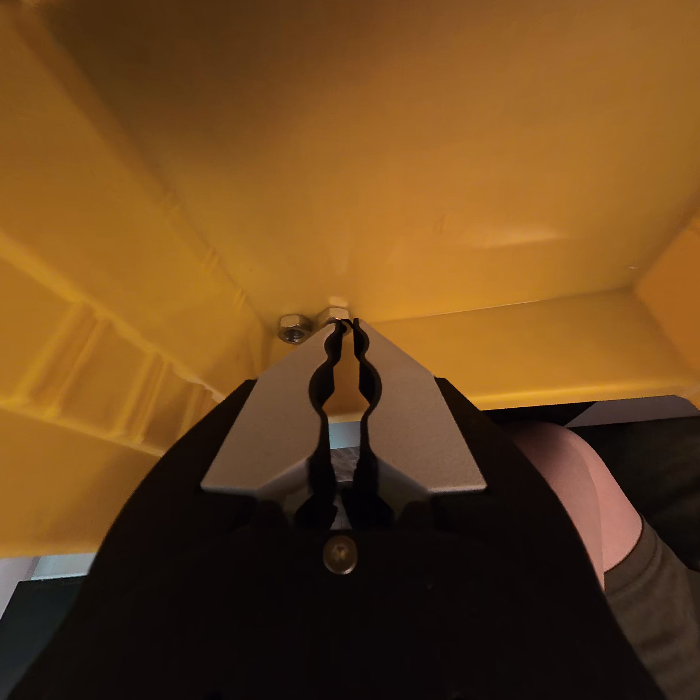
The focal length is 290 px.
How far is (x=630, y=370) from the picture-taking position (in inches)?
4.95

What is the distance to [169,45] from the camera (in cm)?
6.9

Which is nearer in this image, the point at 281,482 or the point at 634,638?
the point at 281,482

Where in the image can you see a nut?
[335,315]

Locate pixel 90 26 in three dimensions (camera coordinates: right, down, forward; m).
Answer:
(-0.059, -0.073, 0.067)

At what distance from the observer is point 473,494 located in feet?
0.208

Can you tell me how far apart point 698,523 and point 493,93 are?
424 mm

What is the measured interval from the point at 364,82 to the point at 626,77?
68mm

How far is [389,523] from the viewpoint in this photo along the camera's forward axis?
0.338 m

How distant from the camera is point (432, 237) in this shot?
0.116m

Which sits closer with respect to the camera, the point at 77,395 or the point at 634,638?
the point at 77,395

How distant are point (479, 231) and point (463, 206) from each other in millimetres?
14

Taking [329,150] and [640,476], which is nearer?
[329,150]

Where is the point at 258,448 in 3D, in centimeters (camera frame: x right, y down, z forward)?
(-2.3, 2.5, 7.3)

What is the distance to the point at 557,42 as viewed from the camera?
0.070m

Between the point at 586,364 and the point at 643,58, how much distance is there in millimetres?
103

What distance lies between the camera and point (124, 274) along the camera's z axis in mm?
82

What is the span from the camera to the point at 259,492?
64 mm
